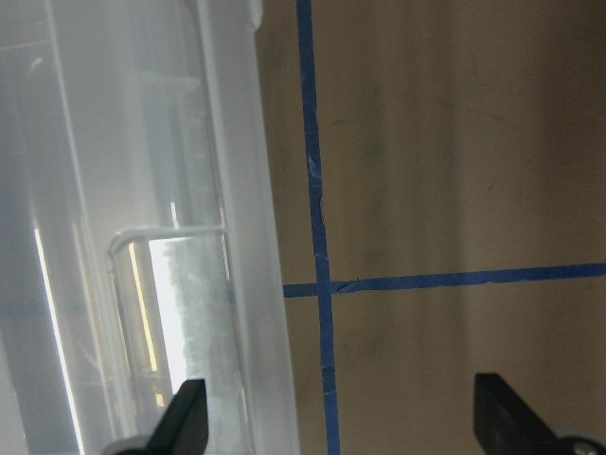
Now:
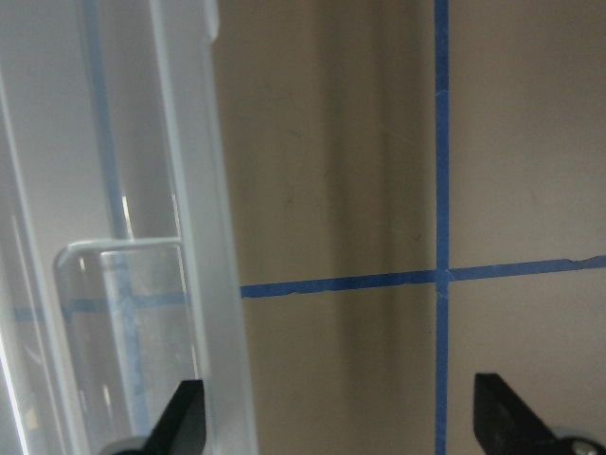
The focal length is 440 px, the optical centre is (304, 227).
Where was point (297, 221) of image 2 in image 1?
[498, 209]
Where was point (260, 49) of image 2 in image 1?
[471, 36]
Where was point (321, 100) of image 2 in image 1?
[529, 85]
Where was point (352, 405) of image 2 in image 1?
[541, 399]
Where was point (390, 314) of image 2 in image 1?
[587, 306]
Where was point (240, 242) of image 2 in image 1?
[439, 229]
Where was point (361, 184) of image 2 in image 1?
[565, 171]
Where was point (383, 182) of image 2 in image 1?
[588, 169]
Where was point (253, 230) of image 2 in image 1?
[452, 218]
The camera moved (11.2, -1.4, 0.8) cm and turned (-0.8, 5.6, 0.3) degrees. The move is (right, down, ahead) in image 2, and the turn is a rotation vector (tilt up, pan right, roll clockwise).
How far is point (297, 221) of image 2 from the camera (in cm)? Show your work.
Same point in image 1: (498, 209)
Lens distortion: small
Corrected for the turn = (498, 209) rotated by (0.8, -5.6, -0.3) degrees = (449, 203)
Disparity in x = 449 - 297 = 152 px
Pixels from centre = 449 - 304 = 145 px
Depth = (focal length * move right - pixels from centre * move ahead) / disparity = (440 * 11.2 - 145 * 0.8) / 152 = (4928 - 116) / 152 = 4812 / 152 = 31.7 cm
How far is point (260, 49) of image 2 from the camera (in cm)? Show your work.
Same point in image 1: (471, 36)
Lens distortion: small
Corrected for the turn = (471, 36) rotated by (0.8, -5.6, -0.3) degrees = (423, 34)
Disparity in x = 423 - 260 = 163 px
Pixels from centre = 423 - 304 = 119 px
Depth = (focal length * move right - pixels from centre * move ahead) / disparity = (440 * 11.2 - 119 * 0.8) / 163 = (4928 - 95.2) / 163 = 4832.8 / 163 = 29.6 cm
